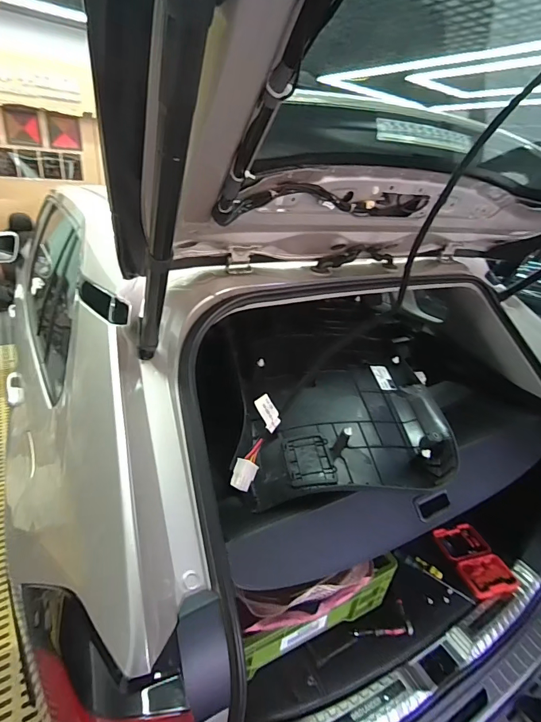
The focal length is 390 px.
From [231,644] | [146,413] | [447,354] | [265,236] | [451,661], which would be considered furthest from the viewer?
[447,354]

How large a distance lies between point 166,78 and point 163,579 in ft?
2.136

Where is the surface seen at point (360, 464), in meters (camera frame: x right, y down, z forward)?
(0.205, 0.235, 0.886)

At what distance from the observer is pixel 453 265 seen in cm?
118.6

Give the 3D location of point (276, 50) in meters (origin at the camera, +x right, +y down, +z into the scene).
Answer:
(0.005, -0.265, 0.331)

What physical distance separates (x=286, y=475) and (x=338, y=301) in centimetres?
68.8

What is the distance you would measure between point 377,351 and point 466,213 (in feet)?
1.463

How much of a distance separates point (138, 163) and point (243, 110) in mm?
152

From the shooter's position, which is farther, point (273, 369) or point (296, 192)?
point (273, 369)

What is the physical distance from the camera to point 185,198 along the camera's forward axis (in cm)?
54.0

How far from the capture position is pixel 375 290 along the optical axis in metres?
0.962

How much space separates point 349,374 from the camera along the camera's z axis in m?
1.085

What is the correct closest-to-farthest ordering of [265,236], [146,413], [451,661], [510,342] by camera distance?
1. [146,413]
2. [265,236]
3. [451,661]
4. [510,342]

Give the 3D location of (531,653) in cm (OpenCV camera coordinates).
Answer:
(77.9, 87.2, 115.9)

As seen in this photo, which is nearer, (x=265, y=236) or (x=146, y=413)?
(x=146, y=413)

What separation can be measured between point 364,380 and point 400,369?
0.130m

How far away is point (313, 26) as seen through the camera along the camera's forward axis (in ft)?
1.037

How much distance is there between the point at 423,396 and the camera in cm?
107.4

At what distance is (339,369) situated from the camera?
42.83 inches

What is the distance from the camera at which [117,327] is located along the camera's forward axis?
2.457ft

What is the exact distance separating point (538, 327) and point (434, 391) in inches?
16.62

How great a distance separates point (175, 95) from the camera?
0.321 metres

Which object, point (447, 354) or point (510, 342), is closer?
point (510, 342)
